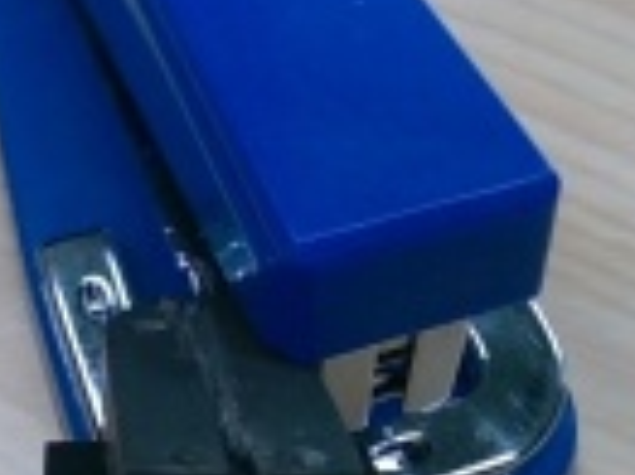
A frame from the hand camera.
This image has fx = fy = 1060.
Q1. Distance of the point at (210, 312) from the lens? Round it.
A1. 10 centimetres

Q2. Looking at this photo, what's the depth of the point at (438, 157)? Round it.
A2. 9 centimetres

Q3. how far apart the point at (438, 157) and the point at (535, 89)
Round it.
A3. 9 centimetres

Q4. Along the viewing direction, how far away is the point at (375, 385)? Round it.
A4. 10 centimetres

